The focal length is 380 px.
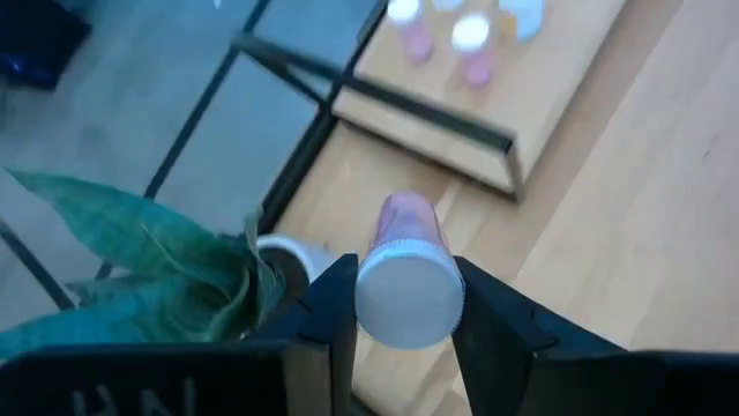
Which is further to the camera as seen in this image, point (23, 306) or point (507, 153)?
point (23, 306)

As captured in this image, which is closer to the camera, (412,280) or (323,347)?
(323,347)

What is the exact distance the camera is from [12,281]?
2.007 m

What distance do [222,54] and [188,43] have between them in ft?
0.863

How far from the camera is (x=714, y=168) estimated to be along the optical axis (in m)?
0.297

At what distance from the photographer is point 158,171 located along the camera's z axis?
5.873ft

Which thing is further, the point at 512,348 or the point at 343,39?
the point at 343,39

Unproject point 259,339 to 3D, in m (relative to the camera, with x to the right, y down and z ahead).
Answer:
(-0.018, 0.021, 0.060)

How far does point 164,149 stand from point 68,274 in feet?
2.662

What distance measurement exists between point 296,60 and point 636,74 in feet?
0.986

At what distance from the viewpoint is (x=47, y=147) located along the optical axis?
216.0 centimetres

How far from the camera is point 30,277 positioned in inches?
77.35

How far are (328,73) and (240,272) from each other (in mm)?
142

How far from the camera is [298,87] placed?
33.3cm

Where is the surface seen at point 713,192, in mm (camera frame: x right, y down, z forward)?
(270, -15, 294)

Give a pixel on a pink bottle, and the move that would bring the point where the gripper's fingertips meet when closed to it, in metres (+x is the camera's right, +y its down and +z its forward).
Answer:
(407, 272), offset (-0.003, -0.006, -0.026)

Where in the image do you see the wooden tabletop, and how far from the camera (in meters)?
(647,231), 0.304 meters

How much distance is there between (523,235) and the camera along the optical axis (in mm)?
336

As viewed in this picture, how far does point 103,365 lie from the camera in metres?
0.035
